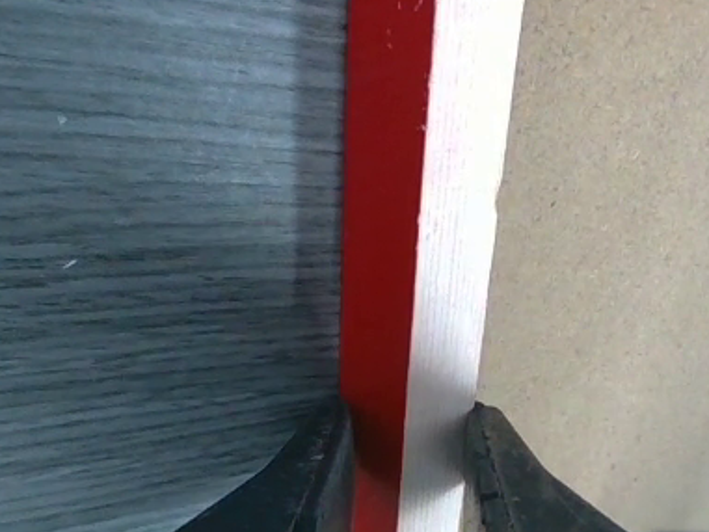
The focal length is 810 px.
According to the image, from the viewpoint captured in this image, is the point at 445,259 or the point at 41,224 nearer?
the point at 41,224

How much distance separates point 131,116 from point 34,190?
0.015m

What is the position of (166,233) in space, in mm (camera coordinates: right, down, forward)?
(-26, -4, 116)

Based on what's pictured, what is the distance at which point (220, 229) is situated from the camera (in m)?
0.121

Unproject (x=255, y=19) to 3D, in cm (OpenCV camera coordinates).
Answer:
(-1.3, -3.3, 11.2)

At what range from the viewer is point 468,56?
0.117 m

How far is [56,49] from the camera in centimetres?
10.0

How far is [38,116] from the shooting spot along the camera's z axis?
0.102m

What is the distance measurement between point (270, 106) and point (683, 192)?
0.104 meters

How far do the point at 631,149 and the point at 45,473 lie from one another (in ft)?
0.399

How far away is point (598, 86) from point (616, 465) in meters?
0.112

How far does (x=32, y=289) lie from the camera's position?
0.359ft

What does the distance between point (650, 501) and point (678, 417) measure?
3.0 cm

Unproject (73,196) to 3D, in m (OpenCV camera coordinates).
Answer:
(-0.036, -0.009, 0.107)

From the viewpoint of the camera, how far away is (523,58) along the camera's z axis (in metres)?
0.132

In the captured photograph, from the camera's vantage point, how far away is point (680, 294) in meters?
0.194

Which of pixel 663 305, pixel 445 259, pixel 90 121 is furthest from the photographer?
pixel 663 305

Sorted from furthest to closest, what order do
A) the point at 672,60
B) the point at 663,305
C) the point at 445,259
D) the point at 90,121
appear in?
the point at 663,305
the point at 672,60
the point at 445,259
the point at 90,121

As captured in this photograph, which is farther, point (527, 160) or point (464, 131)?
point (527, 160)

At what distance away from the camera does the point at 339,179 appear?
0.129 m

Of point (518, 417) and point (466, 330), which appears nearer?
point (466, 330)

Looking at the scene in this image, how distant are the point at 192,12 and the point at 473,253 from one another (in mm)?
57

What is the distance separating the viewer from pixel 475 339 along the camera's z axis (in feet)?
0.462
